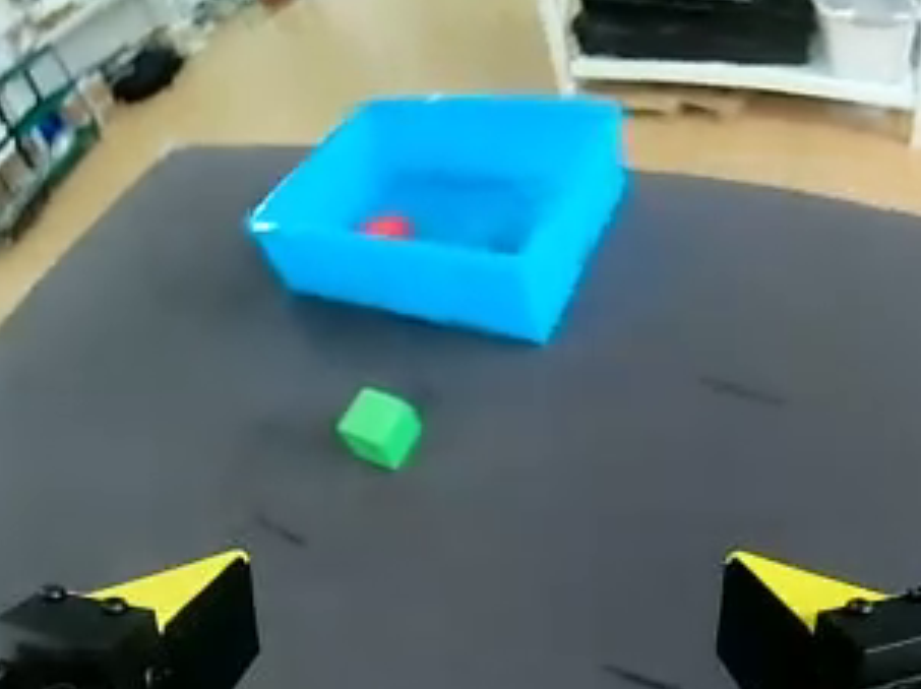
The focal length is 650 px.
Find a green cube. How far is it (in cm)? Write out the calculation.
Pixel: (376, 425)
Edges: (348, 412), (413, 445)
Size in pixels = √((413 − 348)² + (445 − 412)²) = 73 px
True size ≈ 4.1 cm
Distance from the camera = focal length × true size ÷ size in pixels = 650 × 4.1 ÷ 73 = 36.5 cm
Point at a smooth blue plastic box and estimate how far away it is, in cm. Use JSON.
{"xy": [504, 187], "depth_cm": 50.2}
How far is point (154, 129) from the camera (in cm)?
289.6
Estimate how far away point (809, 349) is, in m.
0.343
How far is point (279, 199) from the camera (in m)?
0.441
